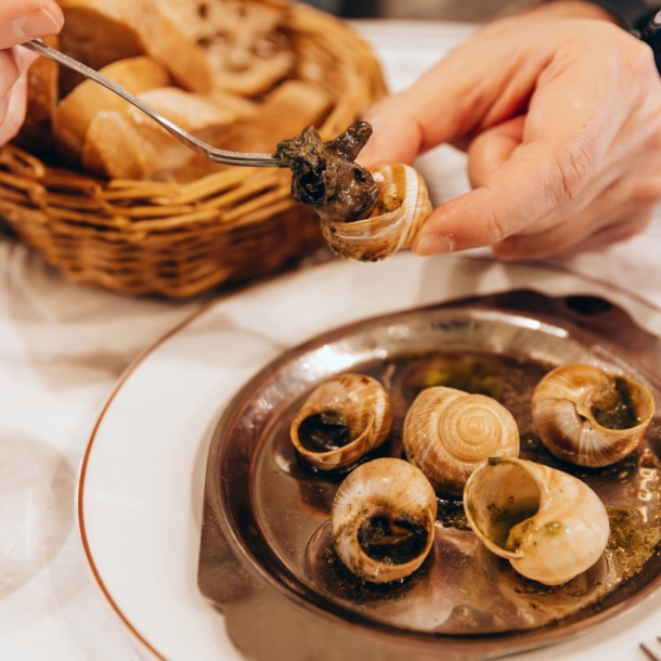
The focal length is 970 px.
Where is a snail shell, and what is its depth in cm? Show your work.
Pixel: (536, 518)
Opposite edges: (468, 479), (600, 555)
Apparent size = sqrt((600 - 468)^2 + (555 - 479)^2) = 152 px
True size: about 4.2 cm
Distance = focal length * true size / apparent size = 970 * 4.2 / 152 = 26.8 cm
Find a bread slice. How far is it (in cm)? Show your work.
Pixel: (148, 139)
Opposite edges: (82, 159), (234, 109)
Apparent size = sqrt((234 - 82)^2 + (159 - 109)^2) = 160 px
True size: about 5.8 cm
Distance = focal length * true size / apparent size = 970 * 5.8 / 160 = 35.2 cm
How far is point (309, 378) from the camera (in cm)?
34.6
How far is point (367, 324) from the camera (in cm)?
36.0
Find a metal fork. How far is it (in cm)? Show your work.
Pixel: (158, 117)
Opposite edges: (24, 43), (282, 167)
Apparent size = sqrt((282 - 24)^2 + (167 - 43)^2) = 286 px
True size: about 8.8 cm
Distance = focal length * true size / apparent size = 970 * 8.8 / 286 = 29.8 cm
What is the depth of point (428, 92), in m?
0.359
